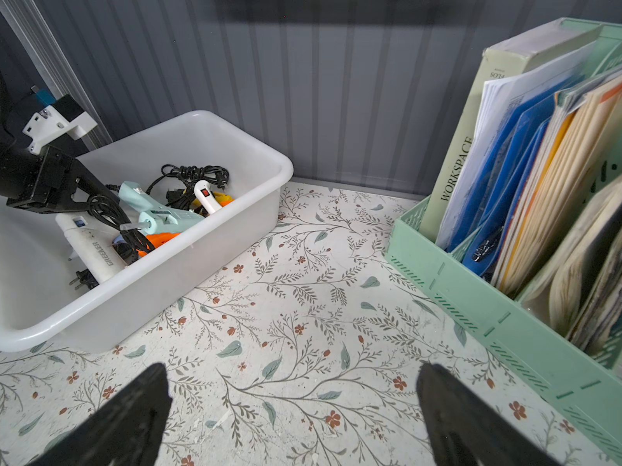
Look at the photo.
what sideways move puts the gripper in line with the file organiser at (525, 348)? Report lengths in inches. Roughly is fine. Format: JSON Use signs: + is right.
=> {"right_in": 10}
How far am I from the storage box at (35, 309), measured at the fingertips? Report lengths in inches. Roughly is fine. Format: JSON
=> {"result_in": 15}
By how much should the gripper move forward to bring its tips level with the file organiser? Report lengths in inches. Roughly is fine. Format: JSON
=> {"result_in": 6}
